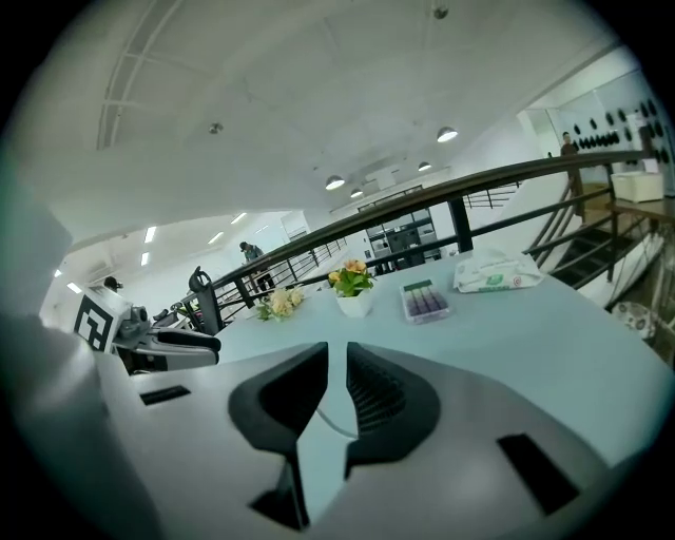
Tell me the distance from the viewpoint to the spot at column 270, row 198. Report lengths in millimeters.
~3925 millimeters
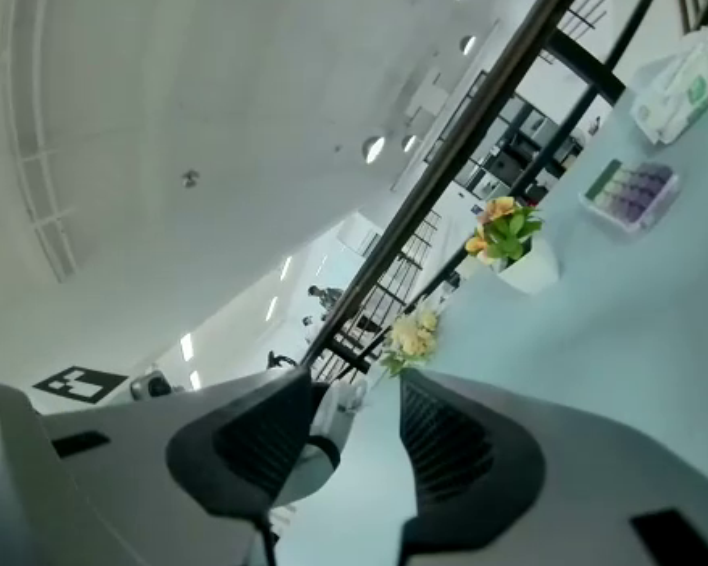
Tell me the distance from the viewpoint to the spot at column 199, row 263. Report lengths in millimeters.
~2880 millimeters
